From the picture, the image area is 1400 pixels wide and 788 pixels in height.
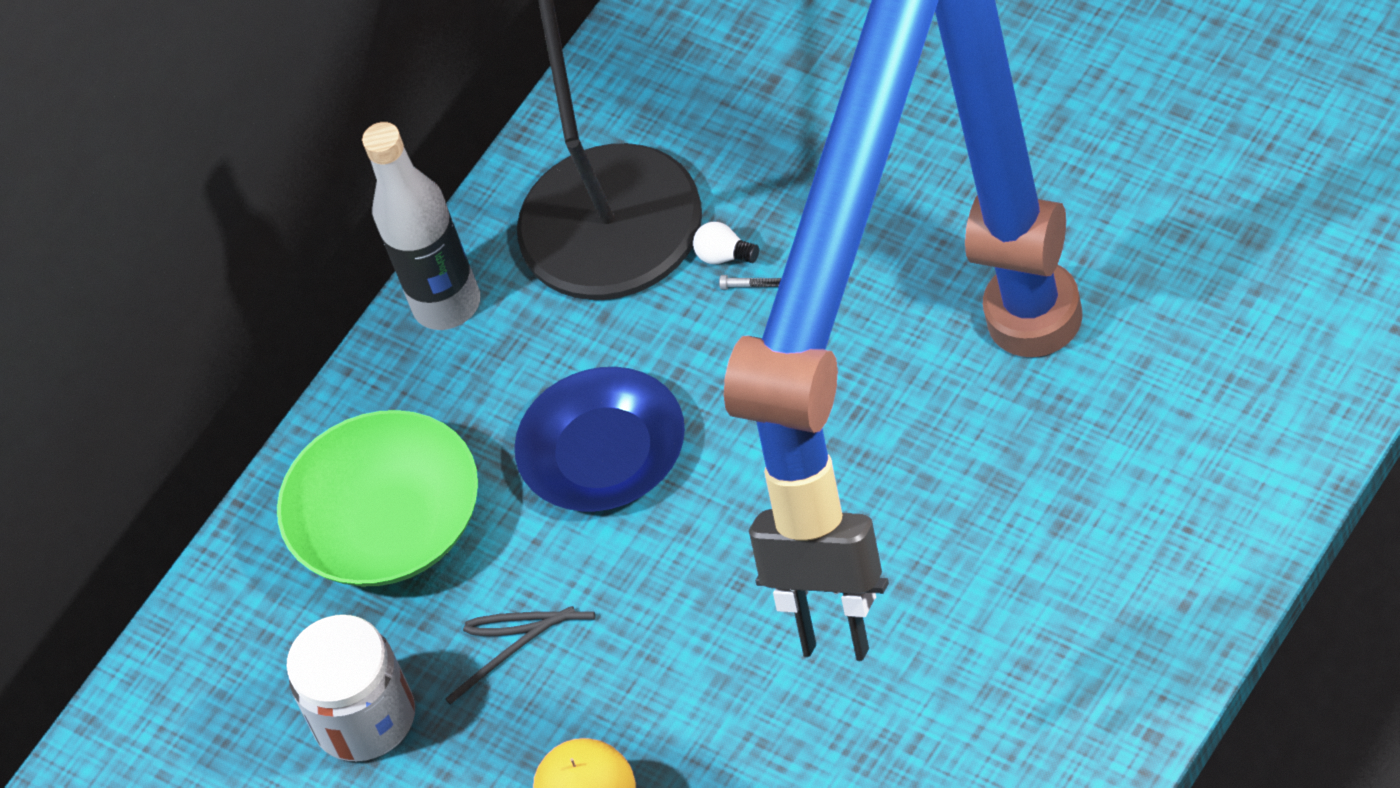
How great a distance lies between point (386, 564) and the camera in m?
3.883

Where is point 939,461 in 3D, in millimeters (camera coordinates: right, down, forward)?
(194, 55, 3843)

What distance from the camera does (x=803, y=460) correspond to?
344.2 centimetres

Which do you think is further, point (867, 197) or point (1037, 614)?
point (1037, 614)

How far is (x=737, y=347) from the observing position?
3422mm

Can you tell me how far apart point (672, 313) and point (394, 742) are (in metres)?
0.457

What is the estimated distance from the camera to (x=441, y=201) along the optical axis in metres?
3.912

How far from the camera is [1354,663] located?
14.877 ft

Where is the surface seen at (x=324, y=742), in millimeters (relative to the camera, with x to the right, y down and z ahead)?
(-299, 277, 3770)

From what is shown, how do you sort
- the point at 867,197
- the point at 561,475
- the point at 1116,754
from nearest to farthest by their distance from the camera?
the point at 867,197
the point at 1116,754
the point at 561,475

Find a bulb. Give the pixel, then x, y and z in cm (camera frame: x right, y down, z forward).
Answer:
(722, 245), at (1.9, -12.4, 397.2)

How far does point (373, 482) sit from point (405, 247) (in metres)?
0.197

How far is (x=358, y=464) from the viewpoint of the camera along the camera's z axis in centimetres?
393.5

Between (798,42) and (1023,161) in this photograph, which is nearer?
(1023,161)

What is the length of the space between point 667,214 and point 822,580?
0.603 metres

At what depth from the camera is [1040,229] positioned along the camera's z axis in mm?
3769

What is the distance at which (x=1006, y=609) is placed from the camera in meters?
3.752

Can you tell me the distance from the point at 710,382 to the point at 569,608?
0.241m
